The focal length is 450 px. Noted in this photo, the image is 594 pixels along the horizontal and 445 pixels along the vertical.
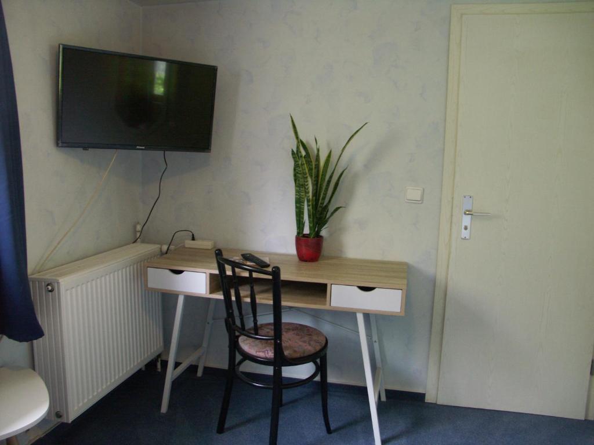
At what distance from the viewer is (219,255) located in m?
1.98

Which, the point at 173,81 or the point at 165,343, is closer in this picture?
the point at 173,81

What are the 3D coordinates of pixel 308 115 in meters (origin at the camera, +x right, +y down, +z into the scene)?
(0.06, -0.58, 2.46)

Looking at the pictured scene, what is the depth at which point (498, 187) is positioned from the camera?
91.2 inches

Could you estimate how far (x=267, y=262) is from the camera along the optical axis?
2.24m

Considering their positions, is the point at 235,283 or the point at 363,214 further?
the point at 363,214

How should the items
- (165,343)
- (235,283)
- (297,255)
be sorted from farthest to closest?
(165,343), (297,255), (235,283)

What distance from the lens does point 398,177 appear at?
2406 millimetres

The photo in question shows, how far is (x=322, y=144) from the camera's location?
2.46m

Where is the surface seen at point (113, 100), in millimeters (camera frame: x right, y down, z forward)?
(-849, -565, 2098)

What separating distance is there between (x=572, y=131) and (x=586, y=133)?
7cm

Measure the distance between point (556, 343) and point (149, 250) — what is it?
2.23m

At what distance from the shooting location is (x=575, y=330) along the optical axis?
234 centimetres

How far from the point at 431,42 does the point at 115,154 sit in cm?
176

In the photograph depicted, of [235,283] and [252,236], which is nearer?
[235,283]

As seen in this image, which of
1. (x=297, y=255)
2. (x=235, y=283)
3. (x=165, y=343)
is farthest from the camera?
(x=165, y=343)

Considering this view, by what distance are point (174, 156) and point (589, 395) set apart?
2621mm

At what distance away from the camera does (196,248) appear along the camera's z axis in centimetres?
258

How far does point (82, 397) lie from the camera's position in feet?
6.74

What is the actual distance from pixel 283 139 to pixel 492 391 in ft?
5.85

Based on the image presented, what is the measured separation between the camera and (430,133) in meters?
2.35

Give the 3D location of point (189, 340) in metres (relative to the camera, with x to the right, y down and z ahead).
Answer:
(-0.66, 0.73, 2.80)

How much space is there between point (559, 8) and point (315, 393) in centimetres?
235
